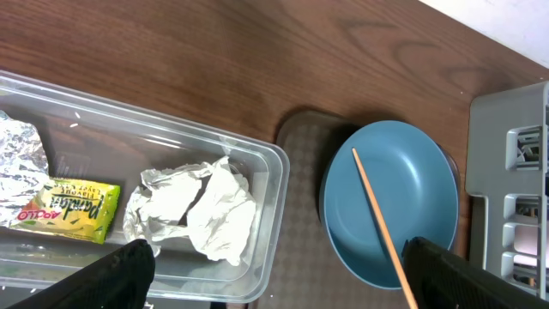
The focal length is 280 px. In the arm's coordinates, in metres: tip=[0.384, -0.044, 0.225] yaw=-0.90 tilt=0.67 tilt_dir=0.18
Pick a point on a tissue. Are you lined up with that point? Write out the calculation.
Tissue: pixel (207, 210)
Where the gripper would land, going straight down: (206, 211)
Offset right in the picture ~ 0.001 m
Offset up in the picture ~ 0.001 m
Picture right, in the arm's axes = (cos(yaw), sin(yaw)) = (cos(-0.90), sin(-0.90)) = (0.622, -0.783)
Picture up, in the arm's axes = (-sin(yaw), cos(yaw)) = (0.783, 0.622)
Move = offset right * picture right + offset up * picture up = 0.001 * (0.622, -0.783) + 0.001 * (0.783, 0.622) = (0.001, 0.000) m
Goal = tip + move = (0.384, -0.044) + (0.001, 0.000) = (0.385, -0.044) m
Distance to move = sqrt(0.001**2 + 0.000**2) = 0.001 m
Lined up (within 0.02 m)? 0.001 < 0.02, so yes
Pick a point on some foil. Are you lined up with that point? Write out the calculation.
Foil: pixel (19, 149)
Where the gripper would land, going straight down: (206, 211)
Offset right in the picture ~ -0.166 m
Offset up in the picture ~ 0.056 m
Picture right, in the arm's axes = (cos(yaw), sin(yaw)) = (cos(-0.90), sin(-0.90)) = (0.622, -0.783)
Picture up, in the arm's axes = (-sin(yaw), cos(yaw)) = (0.783, 0.622)
Move = offset right * picture right + offset up * picture up = -0.166 * (0.622, -0.783) + 0.056 * (0.783, 0.622) = (-0.059, 0.165) m
Goal = tip + move = (0.384, -0.044) + (-0.059, 0.165) = (0.325, 0.121) m
Distance to move = sqrt((-0.059)**2 + 0.165**2) = 0.175 m
Lined up (within 0.02 m)? 0.175 >= 0.02, so no
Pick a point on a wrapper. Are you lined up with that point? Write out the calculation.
Wrapper: pixel (64, 206)
Where the gripper would land, going straight down: (206, 211)
Offset right in the picture ~ -0.129 m
Offset up in the picture ~ 0.004 m
Picture right, in the arm's axes = (cos(yaw), sin(yaw)) = (cos(-0.90), sin(-0.90)) = (0.622, -0.783)
Picture up, in the arm's axes = (-sin(yaw), cos(yaw)) = (0.783, 0.622)
Move = offset right * picture right + offset up * picture up = -0.129 * (0.622, -0.783) + 0.004 * (0.783, 0.622) = (-0.077, 0.103) m
Goal = tip + move = (0.384, -0.044) + (-0.077, 0.103) = (0.307, 0.059) m
Distance to move = sqrt((-0.077)**2 + 0.103**2) = 0.129 m
Lined up (within 0.02 m)? 0.129 >= 0.02, so no
